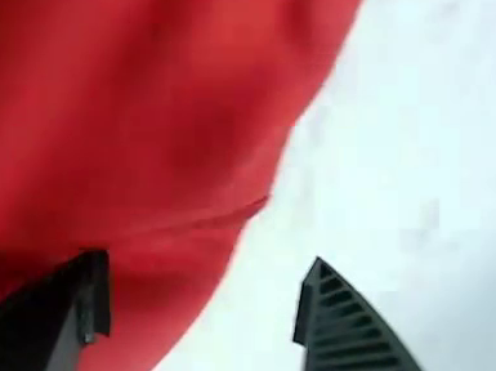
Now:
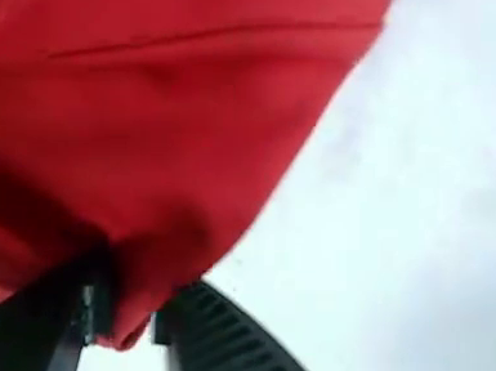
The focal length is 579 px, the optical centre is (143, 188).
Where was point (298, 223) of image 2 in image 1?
[252, 268]
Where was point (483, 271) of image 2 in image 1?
[396, 291]
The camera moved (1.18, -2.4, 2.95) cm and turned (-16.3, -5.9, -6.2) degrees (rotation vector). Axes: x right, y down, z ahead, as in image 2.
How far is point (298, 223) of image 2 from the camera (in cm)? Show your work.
Match in image 1: (252, 268)
Lens distortion: small
Without the rotation = (252, 268) rotated by (16.3, 5.9, 6.2) degrees = (315, 117)
Parallax in y = 117 - 223 = -106 px
Pixels from centre = 117 - 188 = -71 px
Depth = (focal length * move down - pixels from centre * move ahead) / parallax = (579 * (-2.4) - (-71) * 2.95) / (-106) = (-1389.6 - (-209.45)) / (-106) = -1180.15 / (-106) = 11.1 cm
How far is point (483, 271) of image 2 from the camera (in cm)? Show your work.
Match in image 1: (396, 291)
Lens distortion: small
Without the rotation = (396, 291) rotated by (16.3, 5.9, 6.2) degrees = (461, 157)
Parallax in y = 157 - 271 = -114 px
Pixels from centre = 157 - 188 = -31 px
Depth = (focal length * move down - pixels from centre * move ahead) / parallax = (579 * (-2.4) - (-31) * 2.95) / (-114) = (-1389.6 - (-91.45)) / (-114) = -1298.15 / (-114) = 11.4 cm
